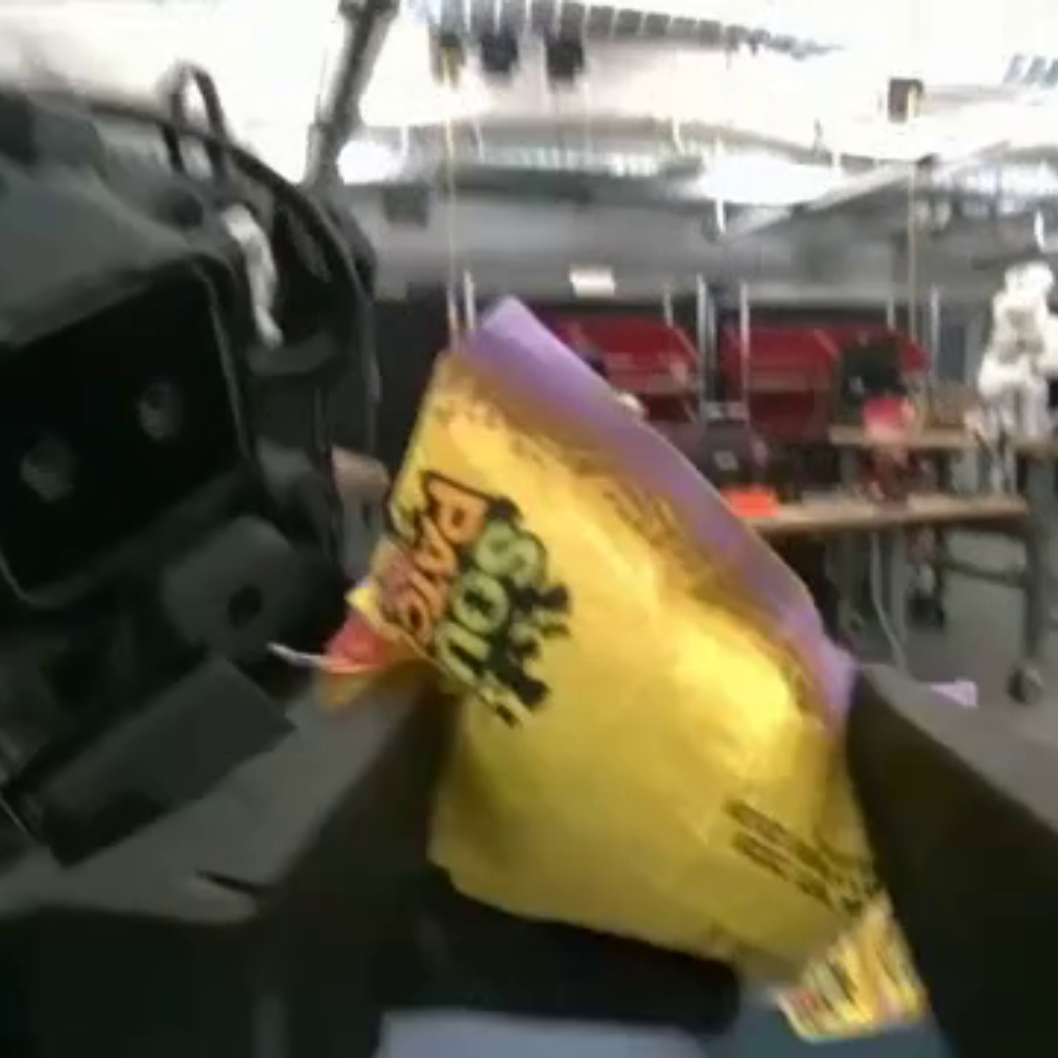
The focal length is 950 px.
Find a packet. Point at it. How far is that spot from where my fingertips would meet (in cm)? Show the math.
Where the fingertips would meet: pixel (653, 694), depth ≈ 10.9 cm
Packet: pixel (650, 821), depth ≈ 9.4 cm
Forward = object depth - fingertip depth = 9.4 - 10.9 = -1.5 cm
Right of the fingertips ≈ -0.2 cm
Down from the fingertips ≈ 1.0 cm
Total distance = √(forward² + right² + down²) = √((-1.5)² + (-0.2)² + 1.0²) = 1.8 cm
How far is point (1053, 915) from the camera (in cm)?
6.9
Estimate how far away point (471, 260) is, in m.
4.80
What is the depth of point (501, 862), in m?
0.10
